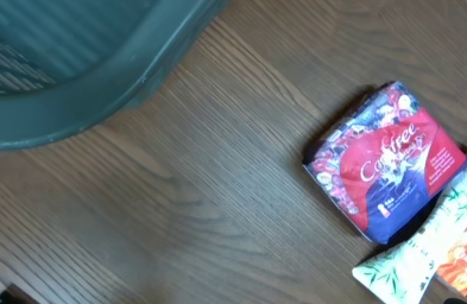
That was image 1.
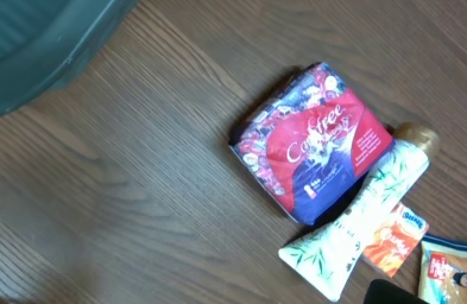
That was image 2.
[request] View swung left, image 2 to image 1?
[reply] Yes.
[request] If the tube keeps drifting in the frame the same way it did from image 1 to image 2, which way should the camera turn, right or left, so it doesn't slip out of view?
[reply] Left.
